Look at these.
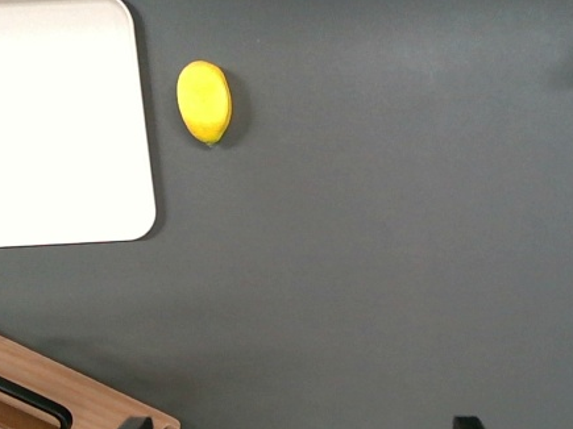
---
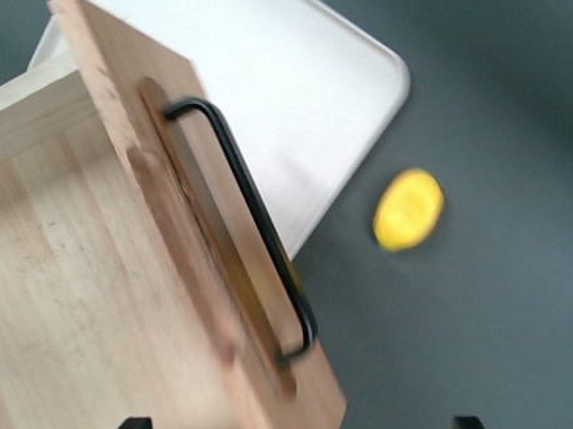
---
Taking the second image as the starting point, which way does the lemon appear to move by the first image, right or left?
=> Left.
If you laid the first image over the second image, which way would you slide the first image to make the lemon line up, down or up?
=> Down.
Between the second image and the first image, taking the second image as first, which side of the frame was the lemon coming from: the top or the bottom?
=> The bottom.
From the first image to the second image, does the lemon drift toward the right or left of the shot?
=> Right.
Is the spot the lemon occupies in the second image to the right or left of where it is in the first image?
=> Right.
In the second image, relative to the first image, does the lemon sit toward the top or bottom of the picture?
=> Bottom.
